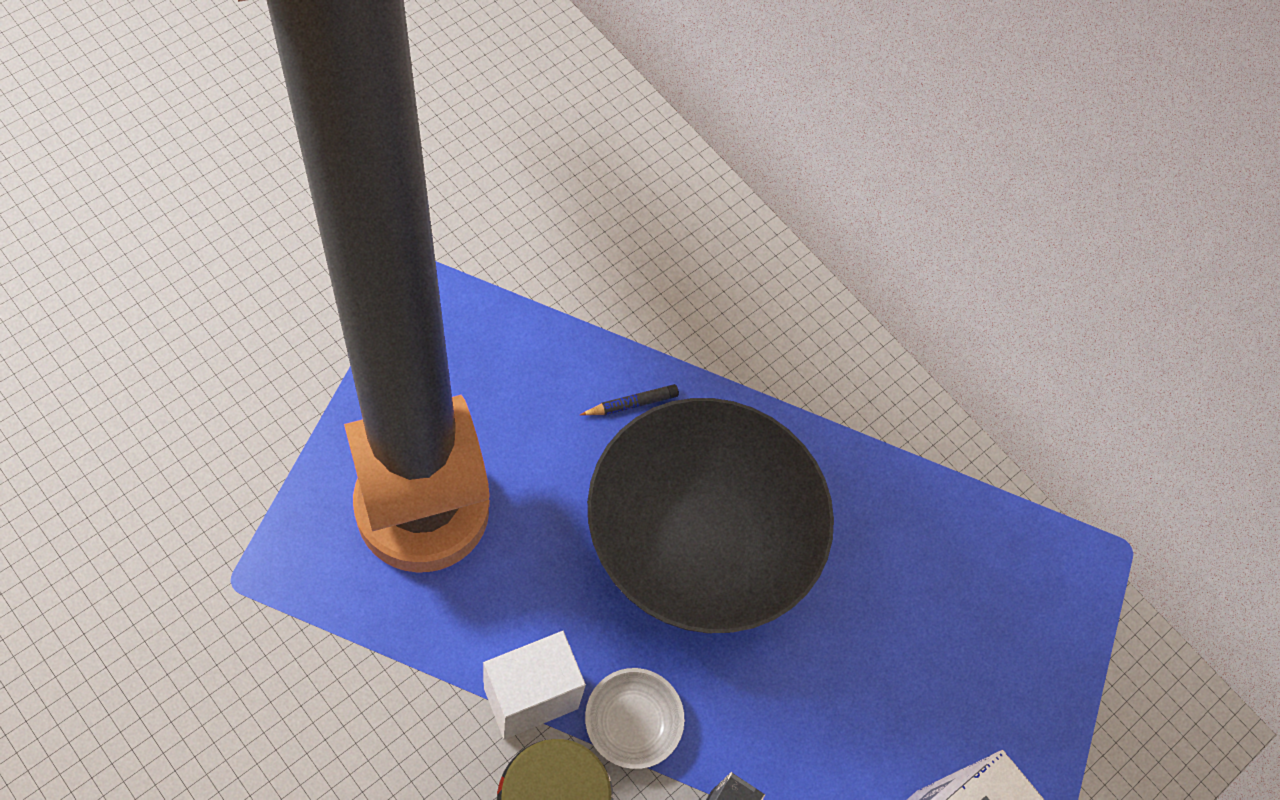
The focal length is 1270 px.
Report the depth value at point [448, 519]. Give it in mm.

1010

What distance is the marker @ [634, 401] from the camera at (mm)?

1106

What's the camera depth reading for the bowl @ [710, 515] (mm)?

1077

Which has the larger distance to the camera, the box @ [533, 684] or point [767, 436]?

point [767, 436]

